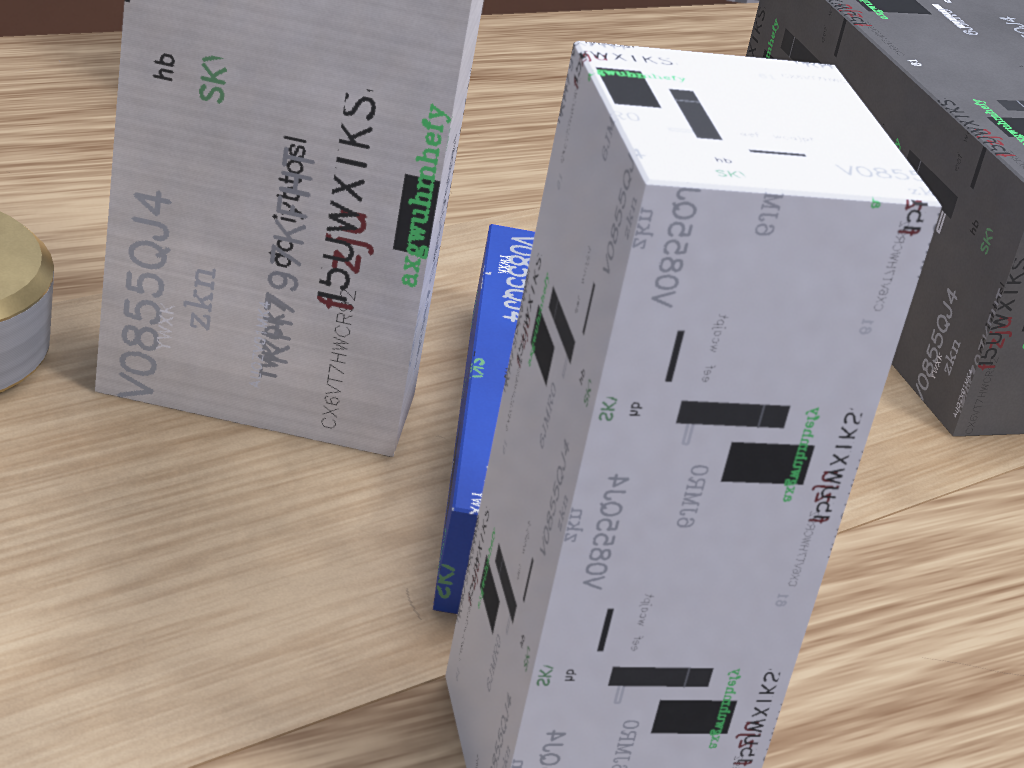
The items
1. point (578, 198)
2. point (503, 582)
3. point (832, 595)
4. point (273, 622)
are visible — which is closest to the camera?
point (578, 198)

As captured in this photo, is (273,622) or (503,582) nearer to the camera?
(503,582)

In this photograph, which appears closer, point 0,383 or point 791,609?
point 791,609

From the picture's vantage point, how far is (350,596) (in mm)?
572

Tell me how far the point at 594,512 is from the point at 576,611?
28 mm

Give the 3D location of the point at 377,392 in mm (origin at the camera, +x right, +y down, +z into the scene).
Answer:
(-42, 3, 623)

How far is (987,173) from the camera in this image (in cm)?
68.3

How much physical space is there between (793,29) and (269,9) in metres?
0.31

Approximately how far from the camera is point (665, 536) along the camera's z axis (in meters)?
0.45

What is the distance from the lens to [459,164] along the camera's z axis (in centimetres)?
83.0

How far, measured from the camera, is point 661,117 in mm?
422

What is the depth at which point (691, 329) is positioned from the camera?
41.6cm

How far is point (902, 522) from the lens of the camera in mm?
657

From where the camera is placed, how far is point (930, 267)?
718mm

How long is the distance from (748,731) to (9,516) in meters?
0.23

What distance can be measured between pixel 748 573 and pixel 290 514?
0.19 metres

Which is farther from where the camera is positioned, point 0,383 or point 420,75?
point 0,383

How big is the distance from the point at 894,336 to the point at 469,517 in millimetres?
166

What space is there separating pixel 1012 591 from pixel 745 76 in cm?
25.2

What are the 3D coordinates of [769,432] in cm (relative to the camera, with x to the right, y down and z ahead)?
(5.6, 1.1, 43.4)

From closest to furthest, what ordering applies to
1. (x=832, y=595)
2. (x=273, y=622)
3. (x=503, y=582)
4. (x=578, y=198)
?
(x=578, y=198)
(x=503, y=582)
(x=273, y=622)
(x=832, y=595)

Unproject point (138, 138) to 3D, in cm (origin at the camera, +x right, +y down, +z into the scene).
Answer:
(-11.1, -7.3, 58.9)

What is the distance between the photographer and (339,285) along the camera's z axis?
0.61m
